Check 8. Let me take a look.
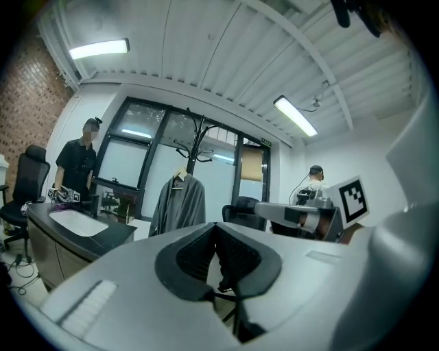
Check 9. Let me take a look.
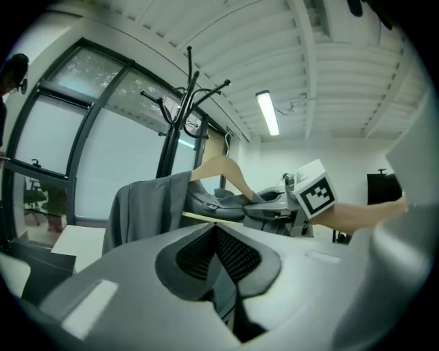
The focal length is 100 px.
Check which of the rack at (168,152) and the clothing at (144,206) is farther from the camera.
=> The more distant is the rack.
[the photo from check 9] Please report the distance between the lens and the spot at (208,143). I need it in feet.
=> Looks like 6.8 feet.
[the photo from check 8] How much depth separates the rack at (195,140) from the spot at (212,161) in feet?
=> 4.0 feet.
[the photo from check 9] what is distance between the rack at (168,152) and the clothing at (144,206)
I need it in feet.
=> Close to 0.7 feet.
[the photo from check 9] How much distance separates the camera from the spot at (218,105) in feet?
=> Looks like 5.5 feet.
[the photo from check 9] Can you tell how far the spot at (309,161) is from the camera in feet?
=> Somewhere near 6.5 feet.
